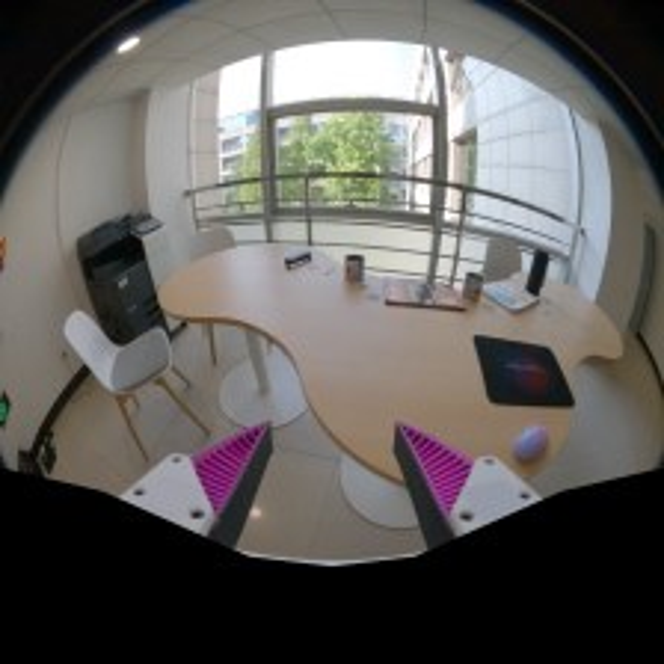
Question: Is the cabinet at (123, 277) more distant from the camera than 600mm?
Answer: Yes

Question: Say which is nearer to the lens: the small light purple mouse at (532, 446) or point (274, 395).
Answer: Going with the small light purple mouse at (532, 446).

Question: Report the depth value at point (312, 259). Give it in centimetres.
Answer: Roughly 115.0cm from the viewpoint.

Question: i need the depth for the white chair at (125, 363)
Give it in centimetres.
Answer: About 97.3cm.

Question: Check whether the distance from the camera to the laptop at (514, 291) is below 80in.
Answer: Yes

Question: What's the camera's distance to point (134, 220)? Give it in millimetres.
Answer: 1344mm from the camera.

